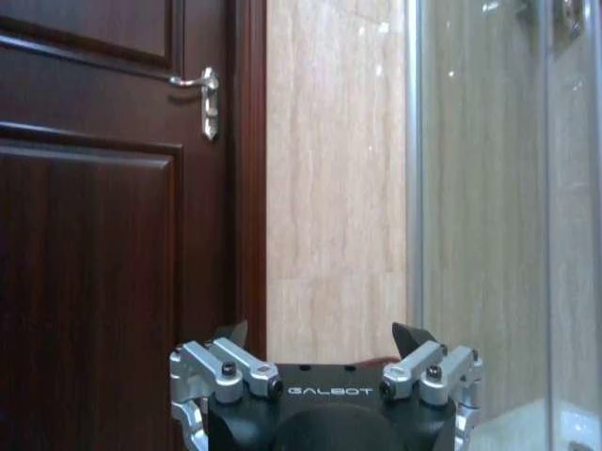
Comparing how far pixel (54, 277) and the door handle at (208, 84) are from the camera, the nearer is pixel (54, 277).
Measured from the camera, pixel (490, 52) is 819 mm away.
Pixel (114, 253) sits 747 mm from the camera.
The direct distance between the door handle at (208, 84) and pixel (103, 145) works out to 282 mm.
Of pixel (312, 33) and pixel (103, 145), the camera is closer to pixel (103, 145).
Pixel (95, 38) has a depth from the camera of 738 mm.
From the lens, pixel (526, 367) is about 721 mm away.
